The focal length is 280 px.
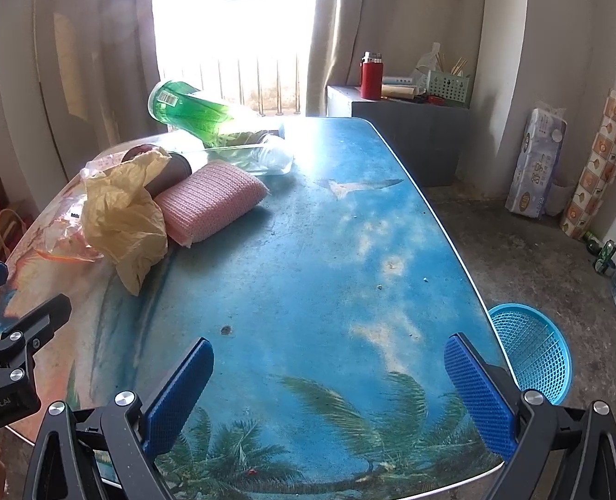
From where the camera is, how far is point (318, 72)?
1130 millimetres

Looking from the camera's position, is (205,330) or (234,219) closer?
(205,330)

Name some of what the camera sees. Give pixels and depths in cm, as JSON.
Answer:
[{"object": "basket", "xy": [537, 353], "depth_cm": 44.8}, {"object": "pink sponge", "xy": [209, 203], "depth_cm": 24.0}]

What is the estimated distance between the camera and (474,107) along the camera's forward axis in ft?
3.546

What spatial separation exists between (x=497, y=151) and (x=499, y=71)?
38.7cm

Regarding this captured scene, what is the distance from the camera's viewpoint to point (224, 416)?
0.137 metres

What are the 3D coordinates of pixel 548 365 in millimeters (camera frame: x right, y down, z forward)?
(513, 246, 406)

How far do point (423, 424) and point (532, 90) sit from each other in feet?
4.379

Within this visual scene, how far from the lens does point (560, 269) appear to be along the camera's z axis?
31.86 inches

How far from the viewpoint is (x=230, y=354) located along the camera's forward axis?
168 mm

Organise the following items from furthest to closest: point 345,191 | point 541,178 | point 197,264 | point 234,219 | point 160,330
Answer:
point 541,178
point 345,191
point 234,219
point 197,264
point 160,330

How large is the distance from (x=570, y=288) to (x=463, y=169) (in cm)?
80.5

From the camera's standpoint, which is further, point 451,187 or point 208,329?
point 451,187

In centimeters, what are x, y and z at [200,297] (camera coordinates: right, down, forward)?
(-8.2, 3.5, 20.2)

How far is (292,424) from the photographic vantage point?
0.440 feet

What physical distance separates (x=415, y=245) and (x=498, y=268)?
82.6cm

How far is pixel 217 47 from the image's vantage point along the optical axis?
1024mm

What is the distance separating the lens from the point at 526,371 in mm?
468
